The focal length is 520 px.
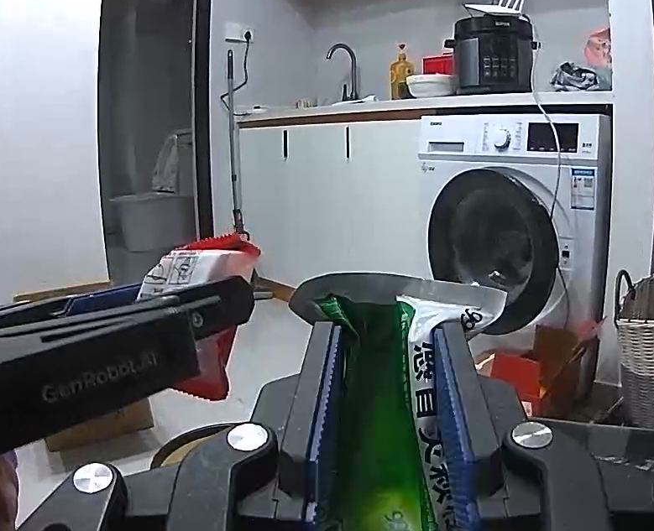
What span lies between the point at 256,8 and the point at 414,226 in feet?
4.915

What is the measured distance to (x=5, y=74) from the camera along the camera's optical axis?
3.999 feet

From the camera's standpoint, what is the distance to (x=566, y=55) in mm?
1685

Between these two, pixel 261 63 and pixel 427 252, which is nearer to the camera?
pixel 427 252

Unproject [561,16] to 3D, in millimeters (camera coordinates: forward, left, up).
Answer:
(1663, -888, 951)

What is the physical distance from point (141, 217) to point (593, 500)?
97.66 inches

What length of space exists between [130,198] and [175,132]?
0.382m

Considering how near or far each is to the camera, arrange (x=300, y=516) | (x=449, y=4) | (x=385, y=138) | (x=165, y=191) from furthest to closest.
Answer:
(x=165, y=191) > (x=449, y=4) > (x=385, y=138) > (x=300, y=516)

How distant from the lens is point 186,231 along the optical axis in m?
2.511

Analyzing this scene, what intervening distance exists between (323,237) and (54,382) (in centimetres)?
204.2

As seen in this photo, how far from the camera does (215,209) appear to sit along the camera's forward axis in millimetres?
2453

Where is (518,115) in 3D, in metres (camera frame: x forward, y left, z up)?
(1.314, -0.527, 0.413)

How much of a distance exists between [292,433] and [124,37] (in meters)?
2.451

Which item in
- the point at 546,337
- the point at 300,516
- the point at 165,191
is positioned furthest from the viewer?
the point at 165,191

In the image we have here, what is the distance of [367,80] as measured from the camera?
242.8 cm

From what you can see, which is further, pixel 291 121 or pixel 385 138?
pixel 291 121

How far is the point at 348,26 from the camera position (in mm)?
2457

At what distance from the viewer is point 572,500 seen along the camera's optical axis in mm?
62

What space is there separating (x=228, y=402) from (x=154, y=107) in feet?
4.773

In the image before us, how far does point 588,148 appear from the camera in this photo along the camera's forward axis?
117.0cm

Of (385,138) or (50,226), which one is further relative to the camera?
(385,138)

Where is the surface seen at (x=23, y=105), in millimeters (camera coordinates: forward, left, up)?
(1274, 911, 439)

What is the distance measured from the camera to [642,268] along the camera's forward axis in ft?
3.783
